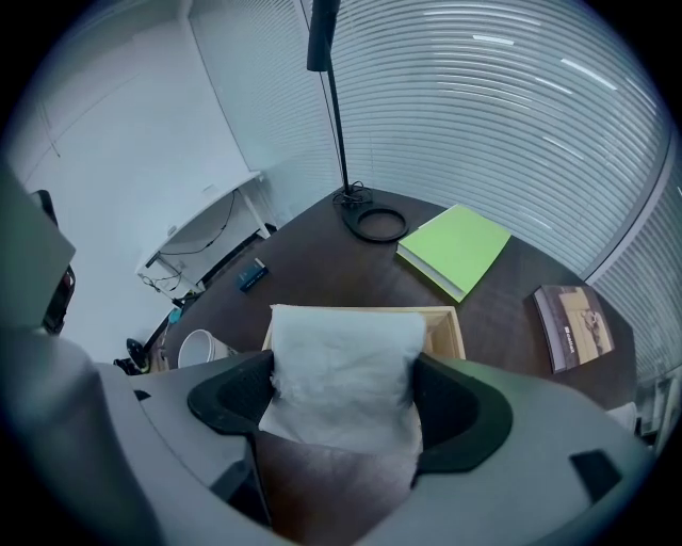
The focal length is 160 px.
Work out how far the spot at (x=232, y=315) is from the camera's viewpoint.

310mm.

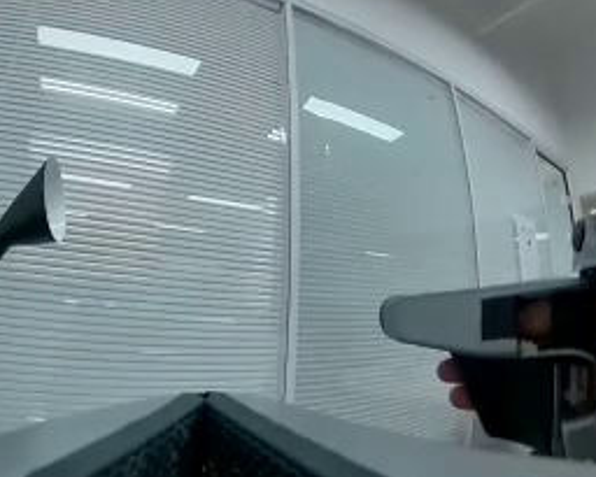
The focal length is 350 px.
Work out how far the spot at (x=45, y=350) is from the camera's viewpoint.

666mm.

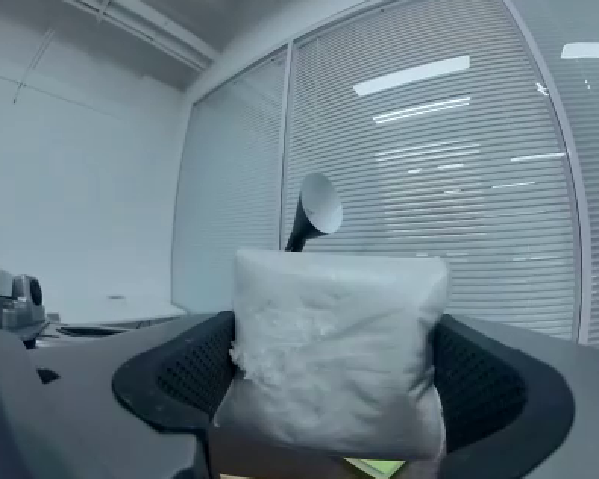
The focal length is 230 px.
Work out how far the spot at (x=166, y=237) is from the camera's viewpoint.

1629mm.

